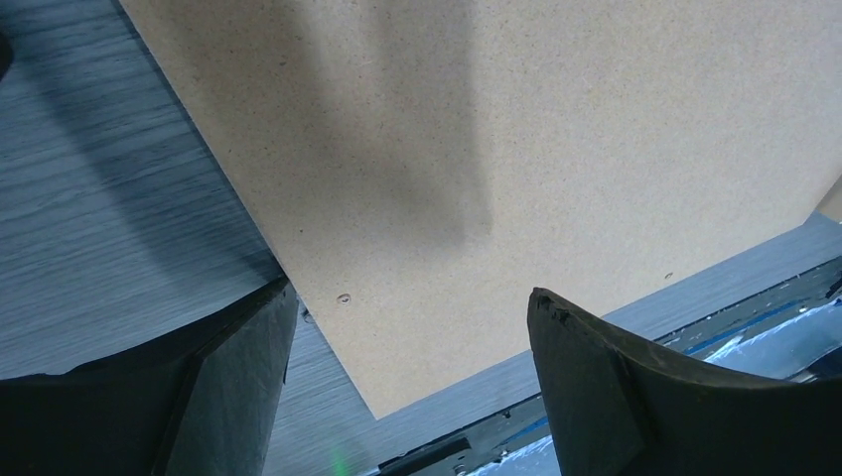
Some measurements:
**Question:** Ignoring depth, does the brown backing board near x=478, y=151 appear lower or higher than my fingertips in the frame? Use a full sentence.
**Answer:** The brown backing board near x=478, y=151 is higher in the frame.

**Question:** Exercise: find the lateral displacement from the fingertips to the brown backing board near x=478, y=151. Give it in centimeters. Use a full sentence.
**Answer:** The lateral move that lines the hand up with the brown backing board near x=478, y=151 is 2.2 cm to the right.

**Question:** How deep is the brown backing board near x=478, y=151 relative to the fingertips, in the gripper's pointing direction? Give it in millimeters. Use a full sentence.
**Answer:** The forward distance from the fingertips along the tool axis to the brown backing board near x=478, y=151 is 32 mm.

